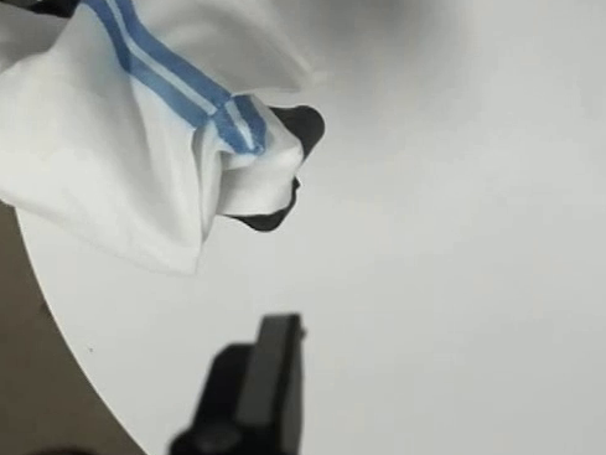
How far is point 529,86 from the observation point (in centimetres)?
65.2

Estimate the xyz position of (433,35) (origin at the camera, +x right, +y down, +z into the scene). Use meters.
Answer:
(0.096, -0.140, 0.661)

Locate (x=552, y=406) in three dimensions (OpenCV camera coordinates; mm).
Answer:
(212, 152, 755)

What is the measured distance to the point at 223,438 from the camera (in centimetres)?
11.6

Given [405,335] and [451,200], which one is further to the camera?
[405,335]

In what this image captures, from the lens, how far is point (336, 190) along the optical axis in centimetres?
73.7

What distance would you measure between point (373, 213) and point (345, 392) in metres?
0.18

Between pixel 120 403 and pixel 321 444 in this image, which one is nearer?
pixel 321 444

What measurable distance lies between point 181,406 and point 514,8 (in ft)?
1.60

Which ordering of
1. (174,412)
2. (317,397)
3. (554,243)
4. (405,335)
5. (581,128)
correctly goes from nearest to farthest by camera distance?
(581,128) → (554,243) → (405,335) → (317,397) → (174,412)

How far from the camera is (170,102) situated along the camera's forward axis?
459 mm

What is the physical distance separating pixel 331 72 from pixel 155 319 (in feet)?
0.97

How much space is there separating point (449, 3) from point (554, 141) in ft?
0.42

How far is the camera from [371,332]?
2.563ft

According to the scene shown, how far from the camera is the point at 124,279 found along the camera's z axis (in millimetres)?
841

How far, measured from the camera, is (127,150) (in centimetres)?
47.3

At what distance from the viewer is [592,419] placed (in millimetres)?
747

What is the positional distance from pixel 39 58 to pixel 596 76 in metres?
0.38

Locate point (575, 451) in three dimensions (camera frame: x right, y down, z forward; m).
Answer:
(0.236, 0.194, 0.765)

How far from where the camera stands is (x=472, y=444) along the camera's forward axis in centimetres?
79.6

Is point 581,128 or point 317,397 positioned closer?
point 581,128

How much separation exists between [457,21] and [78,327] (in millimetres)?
465

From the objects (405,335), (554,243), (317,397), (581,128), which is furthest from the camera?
(317,397)
